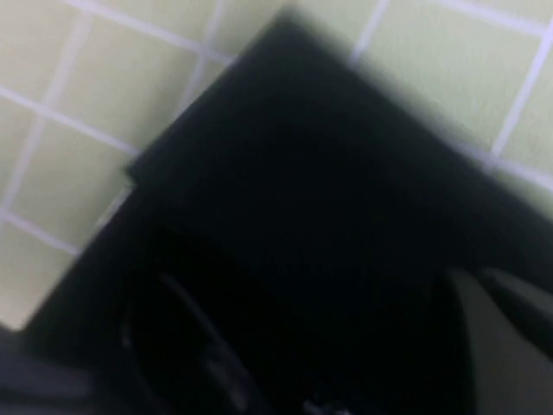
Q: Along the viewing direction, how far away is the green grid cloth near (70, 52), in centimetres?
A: about 20.8 centimetres
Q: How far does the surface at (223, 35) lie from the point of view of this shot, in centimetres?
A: about 19.0 centimetres
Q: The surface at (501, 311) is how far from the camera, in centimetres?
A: about 9.6 centimetres
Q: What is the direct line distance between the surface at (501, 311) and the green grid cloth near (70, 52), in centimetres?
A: about 18.4 centimetres
